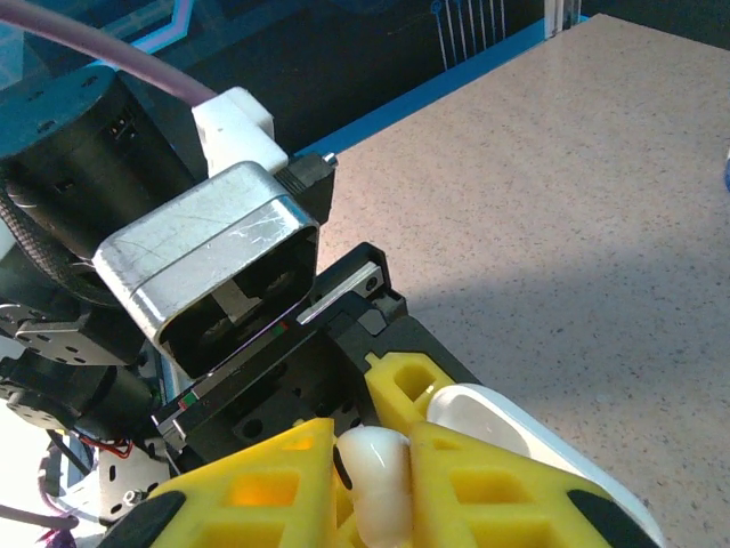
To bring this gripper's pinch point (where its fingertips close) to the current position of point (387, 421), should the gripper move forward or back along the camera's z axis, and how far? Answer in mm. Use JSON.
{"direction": "forward", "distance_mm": 50}

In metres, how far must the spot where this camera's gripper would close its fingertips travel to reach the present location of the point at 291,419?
0.045

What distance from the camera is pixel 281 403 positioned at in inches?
5.28

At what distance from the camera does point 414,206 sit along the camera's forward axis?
1.714 feet

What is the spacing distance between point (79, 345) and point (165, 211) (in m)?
0.171

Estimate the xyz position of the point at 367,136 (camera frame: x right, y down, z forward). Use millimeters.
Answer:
(2, -210, 659)

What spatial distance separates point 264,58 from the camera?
1.934 feet

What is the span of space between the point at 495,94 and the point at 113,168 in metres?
0.578

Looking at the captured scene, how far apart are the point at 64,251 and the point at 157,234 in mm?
91

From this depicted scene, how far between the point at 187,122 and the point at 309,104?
174 millimetres

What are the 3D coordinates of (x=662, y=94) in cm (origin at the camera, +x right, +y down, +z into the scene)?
(34.6, -21.6, 51.7)

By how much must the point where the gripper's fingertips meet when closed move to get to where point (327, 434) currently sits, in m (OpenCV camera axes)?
(-0.009, -0.006, -0.010)

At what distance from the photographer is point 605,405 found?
0.329 meters

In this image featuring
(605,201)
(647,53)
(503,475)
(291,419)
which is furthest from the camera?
(647,53)

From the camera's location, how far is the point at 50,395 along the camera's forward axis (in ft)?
1.094

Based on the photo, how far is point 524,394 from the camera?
0.352m

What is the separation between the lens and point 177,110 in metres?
0.586

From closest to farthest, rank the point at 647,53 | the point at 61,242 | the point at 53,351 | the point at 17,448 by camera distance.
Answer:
the point at 61,242
the point at 53,351
the point at 17,448
the point at 647,53

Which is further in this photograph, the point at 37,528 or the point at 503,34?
the point at 503,34

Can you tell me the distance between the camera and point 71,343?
22.1cm

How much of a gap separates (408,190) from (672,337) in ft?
1.026

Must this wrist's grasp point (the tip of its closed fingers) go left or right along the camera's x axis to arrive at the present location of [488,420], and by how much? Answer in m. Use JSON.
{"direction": "right", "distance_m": 0.029}

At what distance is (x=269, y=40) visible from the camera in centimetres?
57.9

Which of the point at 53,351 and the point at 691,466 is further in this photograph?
the point at 691,466

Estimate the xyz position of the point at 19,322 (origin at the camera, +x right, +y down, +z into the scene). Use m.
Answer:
(-0.175, 0.022, 0.223)

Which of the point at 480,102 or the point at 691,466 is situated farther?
the point at 480,102

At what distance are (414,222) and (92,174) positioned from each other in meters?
0.389
